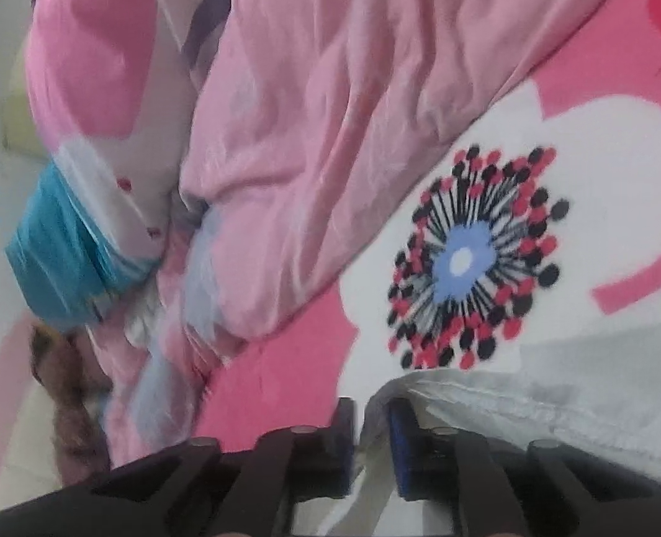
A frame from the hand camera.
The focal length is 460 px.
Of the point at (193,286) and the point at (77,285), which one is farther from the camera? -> The point at (77,285).
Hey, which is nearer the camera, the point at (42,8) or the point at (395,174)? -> The point at (395,174).
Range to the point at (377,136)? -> 0.289 meters.
